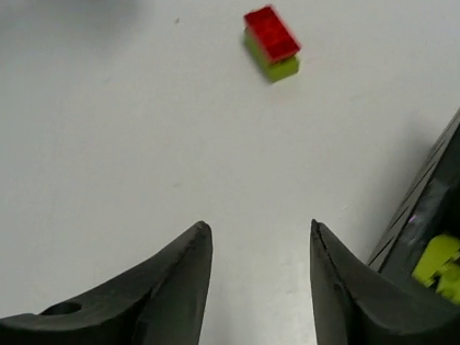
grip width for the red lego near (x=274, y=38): 1.3 inches
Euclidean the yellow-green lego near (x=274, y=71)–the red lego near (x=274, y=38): 1.2 inches
